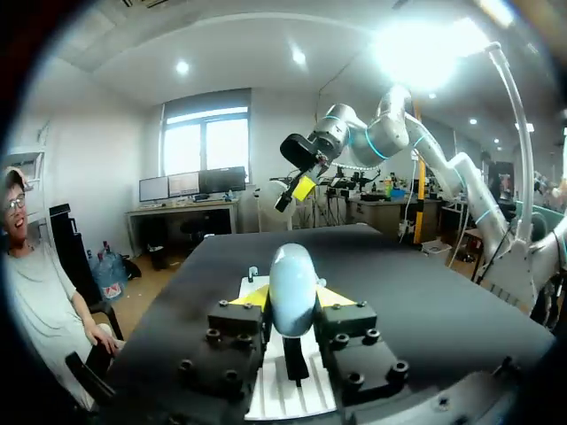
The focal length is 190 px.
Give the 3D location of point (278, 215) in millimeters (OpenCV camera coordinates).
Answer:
(-103, -7, 1454)

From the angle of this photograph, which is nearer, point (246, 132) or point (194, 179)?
point (194, 179)

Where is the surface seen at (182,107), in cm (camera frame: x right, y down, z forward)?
(-180.2, -180.5, 231.0)

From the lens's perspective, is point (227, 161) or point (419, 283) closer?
point (419, 283)

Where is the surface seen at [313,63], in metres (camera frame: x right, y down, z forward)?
(0.279, -2.000, 1.813)

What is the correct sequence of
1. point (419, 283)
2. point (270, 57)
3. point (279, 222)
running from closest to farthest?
point (419, 283) → point (279, 222) → point (270, 57)

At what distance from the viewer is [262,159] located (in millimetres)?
2725

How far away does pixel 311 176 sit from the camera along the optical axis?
32.2cm

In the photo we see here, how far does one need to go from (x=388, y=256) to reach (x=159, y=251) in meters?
2.23

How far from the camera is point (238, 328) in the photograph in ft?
0.22

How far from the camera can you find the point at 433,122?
2.87 m

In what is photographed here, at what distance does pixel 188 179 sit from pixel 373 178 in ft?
9.12

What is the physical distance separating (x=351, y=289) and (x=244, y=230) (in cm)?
258.8

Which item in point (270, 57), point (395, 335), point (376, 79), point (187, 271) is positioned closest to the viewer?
point (395, 335)

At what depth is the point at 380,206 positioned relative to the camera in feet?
5.10

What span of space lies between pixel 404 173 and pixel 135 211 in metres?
4.32

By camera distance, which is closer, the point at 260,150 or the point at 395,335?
the point at 395,335

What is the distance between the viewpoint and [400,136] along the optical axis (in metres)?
0.36

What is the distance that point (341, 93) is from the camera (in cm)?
262.1

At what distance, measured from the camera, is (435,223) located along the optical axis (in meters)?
1.68

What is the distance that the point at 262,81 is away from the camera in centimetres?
221.9

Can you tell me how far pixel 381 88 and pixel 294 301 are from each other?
343.4 centimetres

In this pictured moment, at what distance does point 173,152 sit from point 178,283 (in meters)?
3.01
